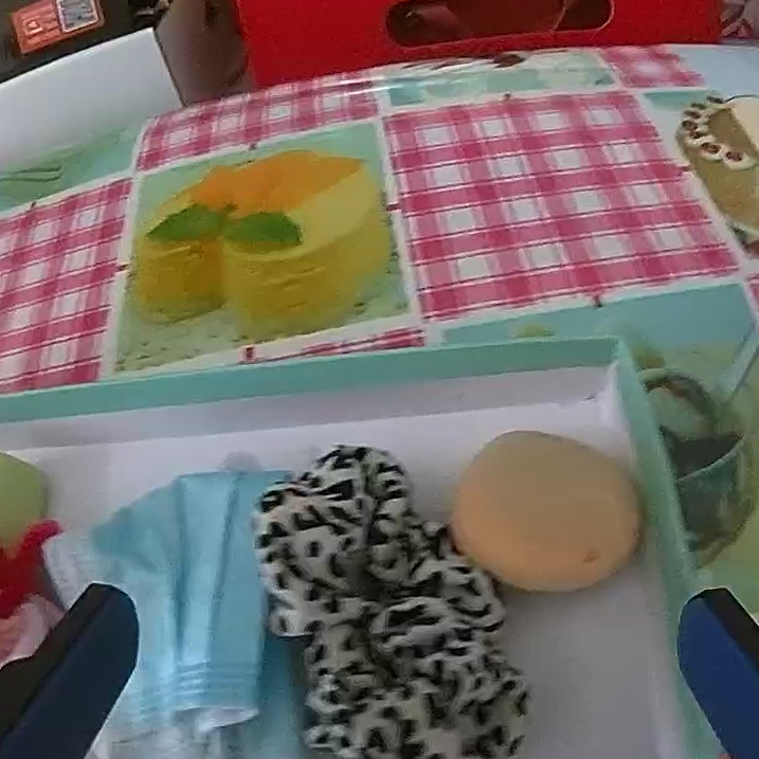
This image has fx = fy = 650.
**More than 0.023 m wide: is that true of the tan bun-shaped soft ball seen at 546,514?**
yep

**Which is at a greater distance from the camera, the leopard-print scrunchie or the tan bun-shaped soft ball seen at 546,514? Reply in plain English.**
It's the tan bun-shaped soft ball.

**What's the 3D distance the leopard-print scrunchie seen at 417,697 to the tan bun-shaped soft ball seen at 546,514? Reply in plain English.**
The distance is about 0.057 m.

